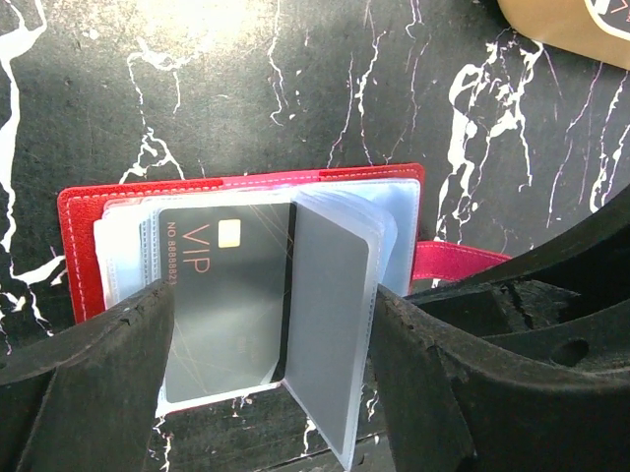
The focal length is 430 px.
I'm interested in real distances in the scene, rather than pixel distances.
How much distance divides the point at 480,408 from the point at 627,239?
9.6cm

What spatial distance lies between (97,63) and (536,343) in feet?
0.518

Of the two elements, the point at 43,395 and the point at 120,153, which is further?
the point at 120,153

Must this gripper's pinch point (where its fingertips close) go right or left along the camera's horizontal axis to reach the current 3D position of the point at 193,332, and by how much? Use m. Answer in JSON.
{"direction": "left", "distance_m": 0.032}

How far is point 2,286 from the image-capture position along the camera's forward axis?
0.136 metres

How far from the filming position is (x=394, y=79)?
18.9 cm

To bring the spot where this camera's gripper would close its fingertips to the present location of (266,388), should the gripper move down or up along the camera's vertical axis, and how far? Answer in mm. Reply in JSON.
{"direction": "down", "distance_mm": 58}

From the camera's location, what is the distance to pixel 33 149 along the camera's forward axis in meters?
0.129

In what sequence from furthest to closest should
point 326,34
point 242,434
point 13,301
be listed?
point 242,434
point 326,34
point 13,301

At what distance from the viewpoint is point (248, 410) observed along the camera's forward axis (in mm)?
210

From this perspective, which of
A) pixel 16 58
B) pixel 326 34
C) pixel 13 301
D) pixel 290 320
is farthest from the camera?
pixel 290 320

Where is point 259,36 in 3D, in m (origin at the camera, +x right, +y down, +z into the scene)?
(-0.020, -0.073, 0.154)

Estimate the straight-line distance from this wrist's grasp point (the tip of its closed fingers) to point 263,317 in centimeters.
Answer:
3.5

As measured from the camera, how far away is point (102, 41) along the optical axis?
0.130 m

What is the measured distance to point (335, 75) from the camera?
17.4 cm

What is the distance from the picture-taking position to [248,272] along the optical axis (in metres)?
0.170

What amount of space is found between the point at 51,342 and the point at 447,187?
194 mm

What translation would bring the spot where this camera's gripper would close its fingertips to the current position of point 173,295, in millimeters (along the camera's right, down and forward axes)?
(-33, 2, -3)

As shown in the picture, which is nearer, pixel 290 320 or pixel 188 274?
pixel 188 274

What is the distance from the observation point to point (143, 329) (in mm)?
110

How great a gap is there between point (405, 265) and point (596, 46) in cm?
13.2

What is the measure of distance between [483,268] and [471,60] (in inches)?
3.98

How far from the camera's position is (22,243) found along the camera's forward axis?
13.6 cm

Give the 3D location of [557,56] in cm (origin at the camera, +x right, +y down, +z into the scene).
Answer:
(12.6, -9.4, 23.5)

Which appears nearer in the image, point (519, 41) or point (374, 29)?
point (374, 29)

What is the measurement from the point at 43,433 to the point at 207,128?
11.7 centimetres

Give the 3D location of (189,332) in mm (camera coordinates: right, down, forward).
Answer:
(-50, 39, 165)
